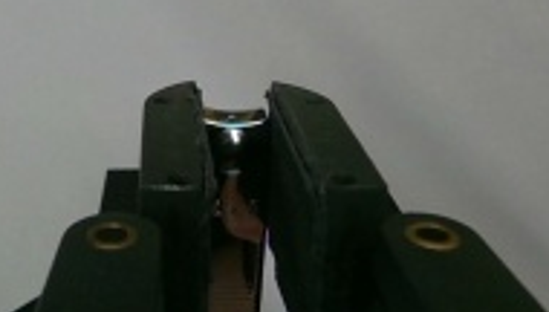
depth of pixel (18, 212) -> 0.152 meters
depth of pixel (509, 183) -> 0.160 meters
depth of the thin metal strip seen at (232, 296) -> 0.092 meters
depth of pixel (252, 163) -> 0.093 meters
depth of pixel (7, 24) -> 0.175 meters
